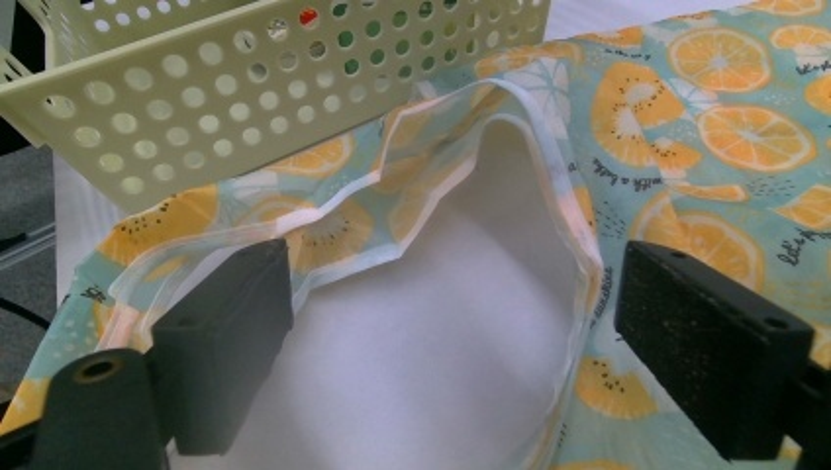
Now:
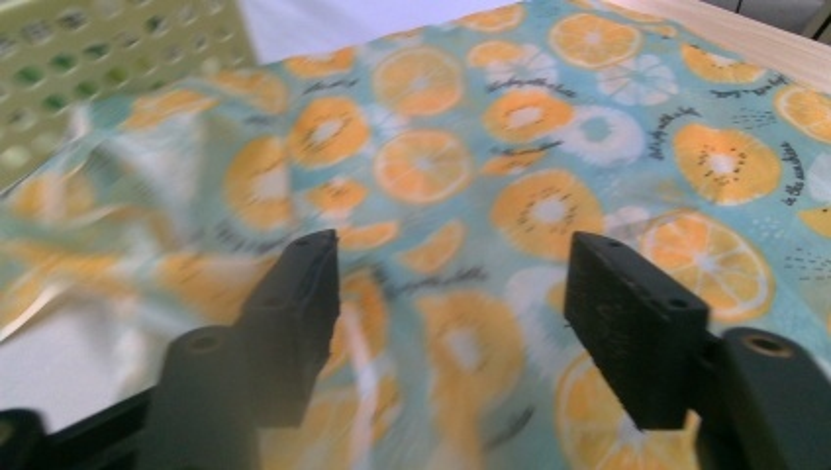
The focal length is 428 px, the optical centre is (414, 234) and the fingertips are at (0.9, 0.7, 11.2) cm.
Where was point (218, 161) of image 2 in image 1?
[580, 103]
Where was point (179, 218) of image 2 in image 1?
[560, 150]
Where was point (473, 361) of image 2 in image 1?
out of view
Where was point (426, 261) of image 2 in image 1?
[806, 218]
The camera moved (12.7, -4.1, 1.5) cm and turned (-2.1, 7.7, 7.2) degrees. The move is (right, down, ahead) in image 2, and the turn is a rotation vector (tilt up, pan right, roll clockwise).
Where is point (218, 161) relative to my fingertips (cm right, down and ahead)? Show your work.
In image 1: (580, 103)
Lens distortion: small
Corrected for the turn = (580, 103) rotated by (2.1, -7.7, -7.2) degrees = (501, 75)
Disparity in x = 501 - 218 = 283 px
Pixels from centre = 501 - 414 = 87 px
Depth = (focal length · move right - pixels from centre · move ahead) / disparity = (428 · 12.7 - 87 · 1.5) / 283 = (5435.6 - 130.5) / 283 = 5305.1 / 283 = 18.7 cm
Right of the camera = (x - centre x) · depth / focal length = (218 - 414) · 18.7 / 428 = -8.6 cm
Down from the camera = (y - centre y) · depth / focal length = (161 - 234) · 18.7 / 428 = -3.2 cm
From the fingertips = (right, down, depth) - fingertips = (-8.6, -3.2, 18.7) - (0.9, 0.7, 11.2) = (-9.5, -3.9, 7.5) cm
Would closing now pinch that exact spot? no
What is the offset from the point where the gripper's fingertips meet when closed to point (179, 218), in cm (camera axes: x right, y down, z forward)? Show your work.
In image 1: (560, 150)
Lens distortion: small
Corrected for the turn = (560, 150) rotated by (2.1, -7.7, -7.2) degrees = (487, 123)
Disparity in x = 487 - 179 = 308 px
Pixels from centre = 487 - 414 = 73 px
Depth = (focal length · move right - pixels from centre · move ahead) / disparity = (428 · 12.7 - 73 · 1.5) / 308 = (5435.6 - 109.5) / 308 = 5326.1 / 308 = 17.3 cm
Right of the camera = (x - centre x) · depth / focal length = (179 - 414) · 17.3 / 428 = -9.5 cm
Down from the camera = (y - centre y) · depth / focal length = (218 - 234) · 17.3 / 428 = -0.6 cm
From the fingertips = (right, down, depth) - fingertips = (-9.5, -0.6, 17.3) - (0.9, 0.7, 11.2) = (-10.4, -1.3, 6.1) cm
Would closing now pinch that exact spot? no
